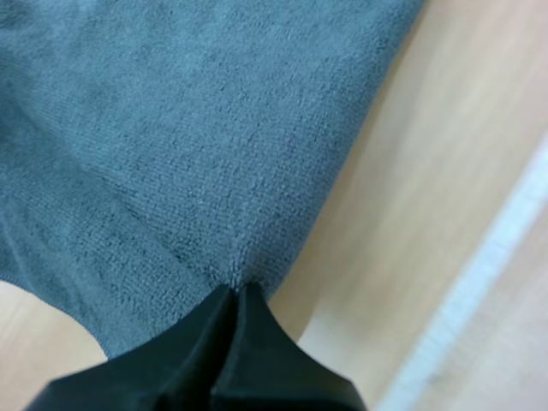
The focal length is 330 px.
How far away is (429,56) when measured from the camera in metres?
0.17

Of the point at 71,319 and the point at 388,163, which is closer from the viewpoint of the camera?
the point at 388,163

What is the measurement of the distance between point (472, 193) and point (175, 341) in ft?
0.48

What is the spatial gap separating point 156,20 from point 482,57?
0.17 metres

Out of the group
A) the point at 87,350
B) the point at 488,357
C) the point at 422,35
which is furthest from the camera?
the point at 87,350

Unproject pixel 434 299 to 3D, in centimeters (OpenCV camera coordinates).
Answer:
(7.4, 4.3, 15.6)

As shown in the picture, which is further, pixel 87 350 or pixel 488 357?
pixel 87 350

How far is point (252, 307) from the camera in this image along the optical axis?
0.10m

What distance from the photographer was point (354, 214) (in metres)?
0.17

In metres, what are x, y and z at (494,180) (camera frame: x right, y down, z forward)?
(0.101, -0.013, 0.154)

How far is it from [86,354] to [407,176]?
0.706 ft

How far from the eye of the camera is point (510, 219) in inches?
5.92

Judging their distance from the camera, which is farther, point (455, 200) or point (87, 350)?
point (87, 350)

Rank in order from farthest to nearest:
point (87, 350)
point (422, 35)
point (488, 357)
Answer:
1. point (87, 350)
2. point (422, 35)
3. point (488, 357)

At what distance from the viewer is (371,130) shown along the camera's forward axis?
171 millimetres

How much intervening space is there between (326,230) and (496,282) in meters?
0.08

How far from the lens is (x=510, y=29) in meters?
0.16

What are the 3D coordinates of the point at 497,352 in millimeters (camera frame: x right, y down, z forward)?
(98, 65, 147)

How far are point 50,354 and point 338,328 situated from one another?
0.18 meters

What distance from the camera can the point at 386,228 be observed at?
0.17 m

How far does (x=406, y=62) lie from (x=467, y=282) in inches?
4.45

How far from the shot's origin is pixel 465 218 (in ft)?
0.51

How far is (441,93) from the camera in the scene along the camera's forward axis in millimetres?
163
